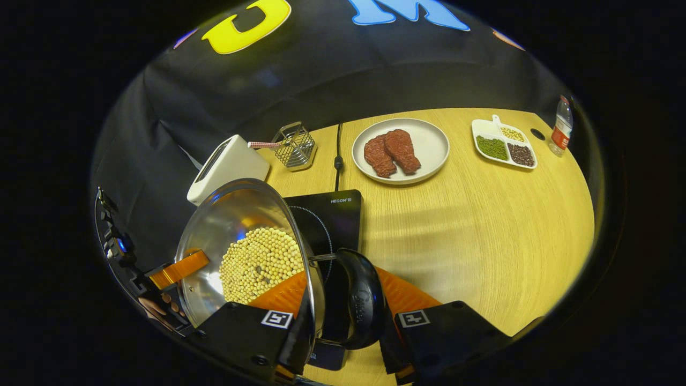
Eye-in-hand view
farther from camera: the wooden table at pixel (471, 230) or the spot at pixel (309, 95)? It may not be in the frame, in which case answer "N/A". spot at pixel (309, 95)
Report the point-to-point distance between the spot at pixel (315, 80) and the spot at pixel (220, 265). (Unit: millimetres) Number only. 528
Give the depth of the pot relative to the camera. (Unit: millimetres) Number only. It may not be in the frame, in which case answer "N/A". 207
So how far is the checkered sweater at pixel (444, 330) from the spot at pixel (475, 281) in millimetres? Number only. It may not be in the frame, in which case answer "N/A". N/A
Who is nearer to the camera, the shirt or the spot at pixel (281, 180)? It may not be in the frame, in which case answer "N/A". N/A
